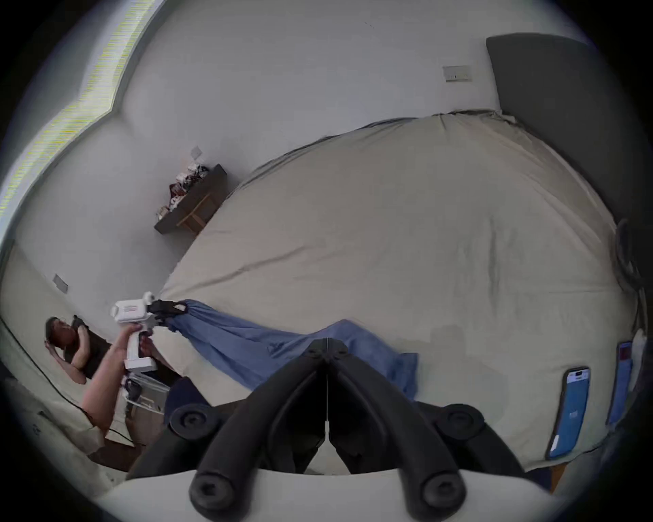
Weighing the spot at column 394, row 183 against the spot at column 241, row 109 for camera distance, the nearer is the spot at column 394, row 183.
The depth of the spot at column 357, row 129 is 1.069 m.
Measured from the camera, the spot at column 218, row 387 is 0.348 m away.
